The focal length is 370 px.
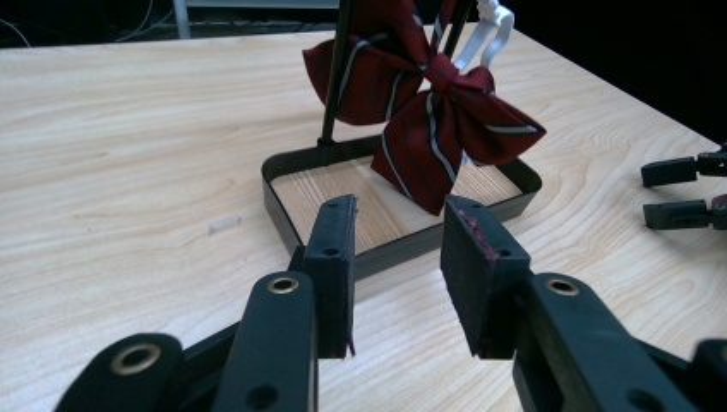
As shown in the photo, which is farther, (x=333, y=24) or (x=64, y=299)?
(x=333, y=24)

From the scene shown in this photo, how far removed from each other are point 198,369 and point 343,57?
19.9cm

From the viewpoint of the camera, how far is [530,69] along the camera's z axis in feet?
1.707

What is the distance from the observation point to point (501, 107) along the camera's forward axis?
19.3 centimetres

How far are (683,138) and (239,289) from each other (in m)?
0.537

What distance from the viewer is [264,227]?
24.9 cm

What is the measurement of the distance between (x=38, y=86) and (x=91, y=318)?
0.237 meters

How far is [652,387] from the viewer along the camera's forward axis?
47 mm

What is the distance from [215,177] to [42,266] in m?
0.112

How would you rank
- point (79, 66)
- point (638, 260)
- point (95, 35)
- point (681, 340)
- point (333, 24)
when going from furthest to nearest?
point (333, 24), point (95, 35), point (79, 66), point (638, 260), point (681, 340)

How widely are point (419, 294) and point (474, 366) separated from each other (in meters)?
0.051

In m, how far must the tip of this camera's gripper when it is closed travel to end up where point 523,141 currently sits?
0.120

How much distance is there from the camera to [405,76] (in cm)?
21.9

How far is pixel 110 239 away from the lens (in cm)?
22.3

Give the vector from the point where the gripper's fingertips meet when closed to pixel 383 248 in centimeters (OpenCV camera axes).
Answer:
(0.2, 1.7, 10.2)

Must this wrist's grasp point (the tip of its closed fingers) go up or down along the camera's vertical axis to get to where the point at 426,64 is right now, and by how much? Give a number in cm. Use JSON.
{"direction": "up", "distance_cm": 8.6}

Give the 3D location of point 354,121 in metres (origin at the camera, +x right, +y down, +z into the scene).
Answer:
(-0.007, -0.059, 0.259)

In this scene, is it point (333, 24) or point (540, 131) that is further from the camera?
point (333, 24)

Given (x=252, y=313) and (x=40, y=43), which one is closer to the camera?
(x=252, y=313)

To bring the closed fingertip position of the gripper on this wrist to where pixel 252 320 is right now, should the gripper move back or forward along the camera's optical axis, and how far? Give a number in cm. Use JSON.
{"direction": "back", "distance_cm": 5.3}

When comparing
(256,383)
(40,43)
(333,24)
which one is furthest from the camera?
(333,24)

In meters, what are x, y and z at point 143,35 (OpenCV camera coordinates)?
(-0.980, -0.760, 1.639)

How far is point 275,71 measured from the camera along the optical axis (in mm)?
393

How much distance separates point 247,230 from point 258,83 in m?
0.190

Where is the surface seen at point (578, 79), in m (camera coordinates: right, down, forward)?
(0.305, -0.180, 0.524)

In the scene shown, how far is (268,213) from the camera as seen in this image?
25.8 cm

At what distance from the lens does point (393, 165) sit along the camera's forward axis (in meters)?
0.259
